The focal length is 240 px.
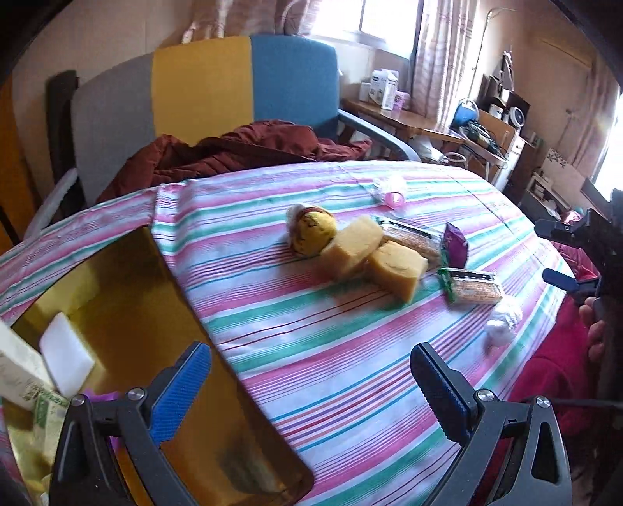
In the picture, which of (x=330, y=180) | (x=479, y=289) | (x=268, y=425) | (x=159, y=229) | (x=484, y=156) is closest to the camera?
(x=268, y=425)

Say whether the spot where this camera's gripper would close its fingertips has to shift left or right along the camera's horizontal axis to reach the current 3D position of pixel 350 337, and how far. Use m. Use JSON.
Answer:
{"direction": "right", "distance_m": 0.038}

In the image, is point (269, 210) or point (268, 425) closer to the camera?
point (268, 425)

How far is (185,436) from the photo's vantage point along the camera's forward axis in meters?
0.137

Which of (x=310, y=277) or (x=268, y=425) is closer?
(x=268, y=425)

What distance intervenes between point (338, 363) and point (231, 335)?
0.097 metres

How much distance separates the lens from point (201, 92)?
60.9cm

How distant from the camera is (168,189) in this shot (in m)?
0.353

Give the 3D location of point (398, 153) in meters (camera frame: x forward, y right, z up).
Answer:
(0.671, 0.289, 0.387)

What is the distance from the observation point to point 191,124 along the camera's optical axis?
671 mm

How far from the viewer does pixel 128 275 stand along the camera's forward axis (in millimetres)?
224

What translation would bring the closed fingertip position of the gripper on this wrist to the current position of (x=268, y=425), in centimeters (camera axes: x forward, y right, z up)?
(2.4, -3.1, -8.2)

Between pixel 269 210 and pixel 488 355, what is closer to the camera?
pixel 488 355

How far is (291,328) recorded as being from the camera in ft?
0.701

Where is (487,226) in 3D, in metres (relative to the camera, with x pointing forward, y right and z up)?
(0.395, 0.374, 0.097)

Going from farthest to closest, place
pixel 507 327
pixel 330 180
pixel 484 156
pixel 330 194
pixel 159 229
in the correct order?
pixel 484 156 > pixel 330 180 > pixel 330 194 > pixel 159 229 > pixel 507 327

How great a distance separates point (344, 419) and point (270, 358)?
80mm

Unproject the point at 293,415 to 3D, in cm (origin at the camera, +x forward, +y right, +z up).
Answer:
(16.1, -1.3, -11.0)

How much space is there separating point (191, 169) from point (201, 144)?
96mm

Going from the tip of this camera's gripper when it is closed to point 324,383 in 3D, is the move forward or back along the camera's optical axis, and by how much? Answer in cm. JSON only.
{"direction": "forward", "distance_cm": 5.2}

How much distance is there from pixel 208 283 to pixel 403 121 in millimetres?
1076

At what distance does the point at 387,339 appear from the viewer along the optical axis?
8.46 inches

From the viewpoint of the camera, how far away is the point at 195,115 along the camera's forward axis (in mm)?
656

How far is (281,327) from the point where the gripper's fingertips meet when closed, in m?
0.088

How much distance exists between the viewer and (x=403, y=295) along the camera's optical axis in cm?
23.8

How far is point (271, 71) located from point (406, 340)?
970 mm

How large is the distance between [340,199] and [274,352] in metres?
0.269
